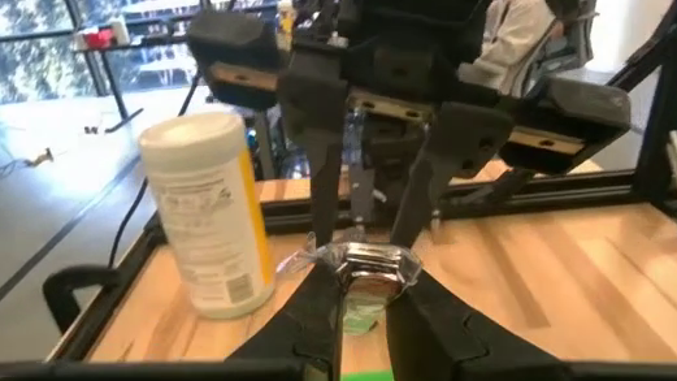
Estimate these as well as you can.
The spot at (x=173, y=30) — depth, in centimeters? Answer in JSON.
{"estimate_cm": 396}
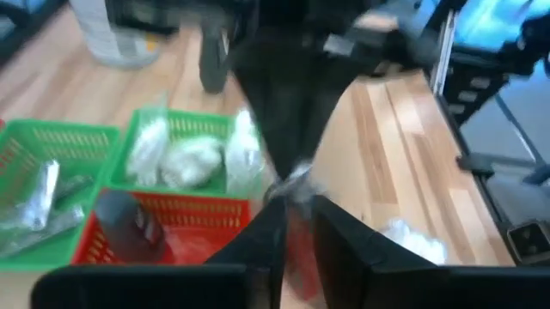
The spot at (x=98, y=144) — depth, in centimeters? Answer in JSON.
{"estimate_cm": 32}
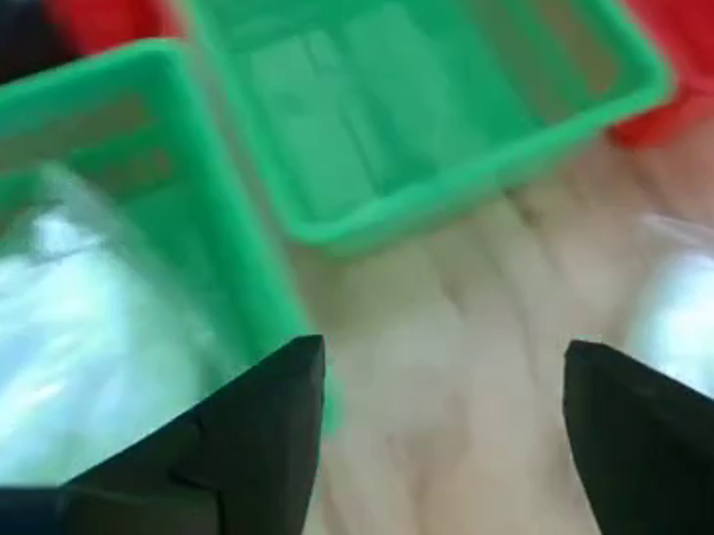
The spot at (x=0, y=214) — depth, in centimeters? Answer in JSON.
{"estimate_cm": 19}
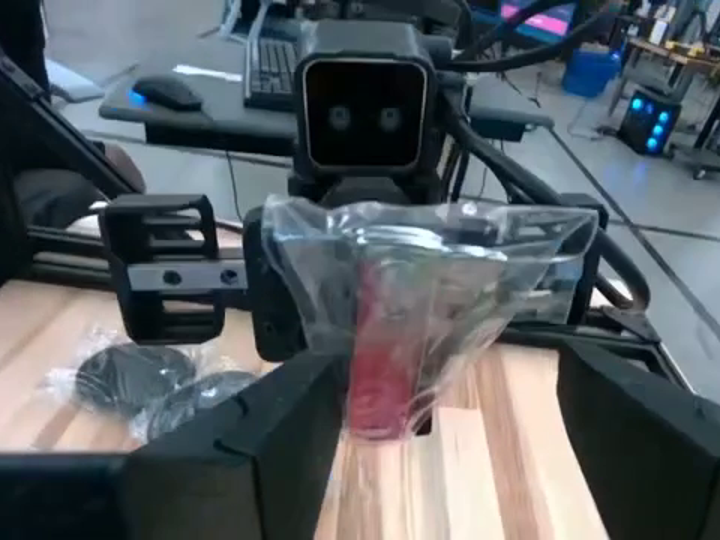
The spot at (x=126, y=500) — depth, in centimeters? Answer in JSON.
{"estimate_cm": 4}
